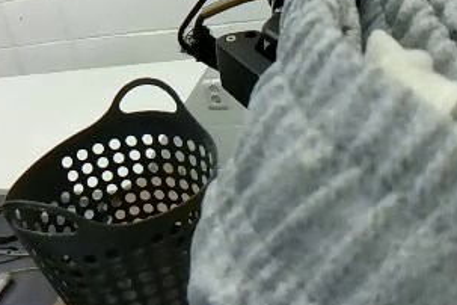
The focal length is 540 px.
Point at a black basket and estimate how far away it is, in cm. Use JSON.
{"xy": [100, 255], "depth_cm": 49.4}
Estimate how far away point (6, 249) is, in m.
2.229
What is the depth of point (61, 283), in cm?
53.8
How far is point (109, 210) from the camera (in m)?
0.714
